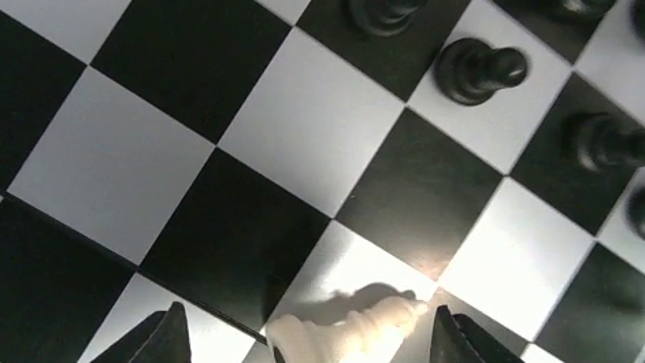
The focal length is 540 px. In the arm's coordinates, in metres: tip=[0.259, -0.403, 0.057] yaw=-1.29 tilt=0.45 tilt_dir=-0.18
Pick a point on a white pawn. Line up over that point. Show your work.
White pawn: pixel (308, 351)
Spot straight below the gripper: (293, 303)
Offset right in the image: about 0.002 m
Offset up in the image: about -0.008 m
Image right, in the arm's axes = (cos(yaw), sin(yaw)) = (cos(-1.29), sin(-1.29)) = (0.277, -0.961)
Image up, in the arm's axes = (-sin(yaw), cos(yaw)) = (0.961, 0.277)
Move = offset right * image right + offset up * image up = 0.002 * (0.277, -0.961) + (-0.008) * (0.961, 0.277) = (-0.007, -0.004) m
New position = tip + move = (0.259, -0.403) + (-0.007, -0.004) = (0.252, -0.407) m
Length of the move = sqrt((-0.007)^2 + (-0.004)^2) = 0.008 m
Lined up to begin with (within 0.02 m)? 0.008 < 0.02, so yes
